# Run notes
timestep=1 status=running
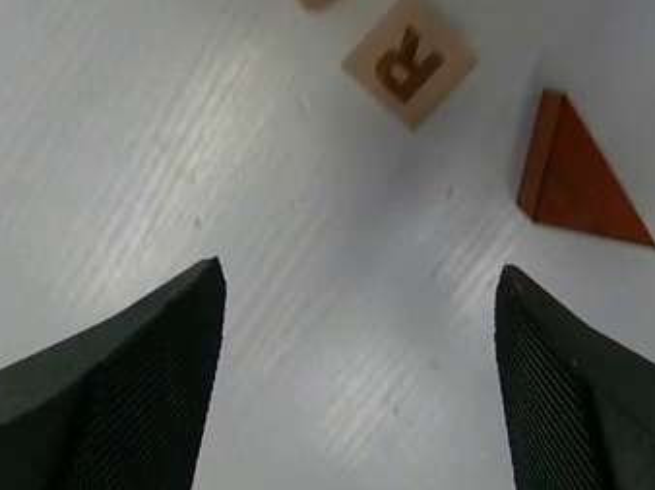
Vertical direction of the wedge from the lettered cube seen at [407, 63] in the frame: down
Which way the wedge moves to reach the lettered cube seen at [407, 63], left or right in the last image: left.
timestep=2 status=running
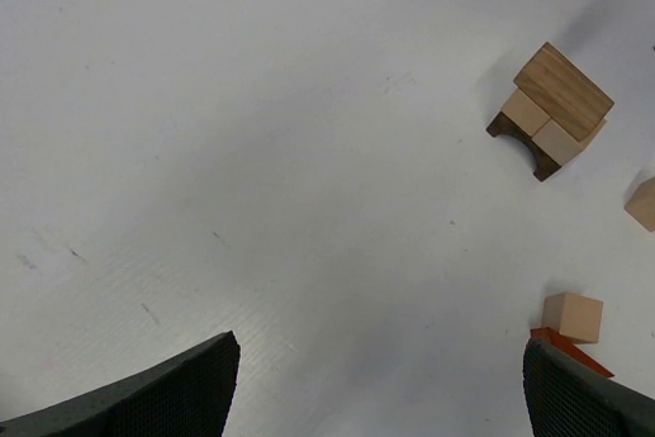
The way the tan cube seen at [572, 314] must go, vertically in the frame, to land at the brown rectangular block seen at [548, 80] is up.
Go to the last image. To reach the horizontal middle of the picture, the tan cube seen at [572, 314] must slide left.
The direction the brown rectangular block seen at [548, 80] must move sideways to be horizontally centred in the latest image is left.
